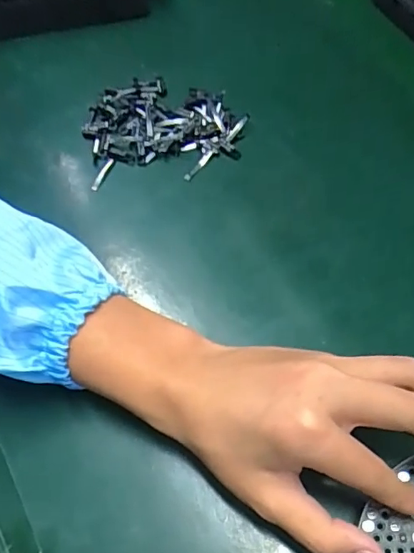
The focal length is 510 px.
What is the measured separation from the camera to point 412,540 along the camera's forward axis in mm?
220

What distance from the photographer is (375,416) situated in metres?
0.21

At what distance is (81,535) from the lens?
0.822 ft

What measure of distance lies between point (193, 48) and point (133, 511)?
0.38 meters

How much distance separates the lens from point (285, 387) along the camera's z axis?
0.717ft

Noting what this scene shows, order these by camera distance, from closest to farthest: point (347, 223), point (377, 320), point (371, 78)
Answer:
point (377, 320), point (347, 223), point (371, 78)

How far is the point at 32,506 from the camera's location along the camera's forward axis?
0.26 m

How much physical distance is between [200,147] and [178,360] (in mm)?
190

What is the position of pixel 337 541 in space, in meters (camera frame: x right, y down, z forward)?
(0.058, 0.118, 0.201)

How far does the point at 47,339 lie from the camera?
0.27 meters

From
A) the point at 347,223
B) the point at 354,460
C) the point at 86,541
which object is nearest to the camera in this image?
the point at 354,460

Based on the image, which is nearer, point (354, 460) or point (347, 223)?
point (354, 460)

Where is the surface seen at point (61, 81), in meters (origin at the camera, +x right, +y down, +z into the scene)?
(-0.104, -0.136, 0.452)

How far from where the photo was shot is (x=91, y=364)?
0.865 feet

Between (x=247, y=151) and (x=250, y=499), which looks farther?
(x=247, y=151)

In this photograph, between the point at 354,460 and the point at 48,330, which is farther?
the point at 48,330

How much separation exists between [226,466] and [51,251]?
15.3 centimetres

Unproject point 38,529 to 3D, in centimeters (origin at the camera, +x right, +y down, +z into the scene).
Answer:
(-8.9, 13.3, 25.6)

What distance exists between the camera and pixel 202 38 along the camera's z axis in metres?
0.48

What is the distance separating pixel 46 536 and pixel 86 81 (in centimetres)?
33.2

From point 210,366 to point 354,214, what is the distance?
165 mm

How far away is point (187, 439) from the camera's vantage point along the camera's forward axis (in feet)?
0.80

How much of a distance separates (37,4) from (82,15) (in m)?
0.03
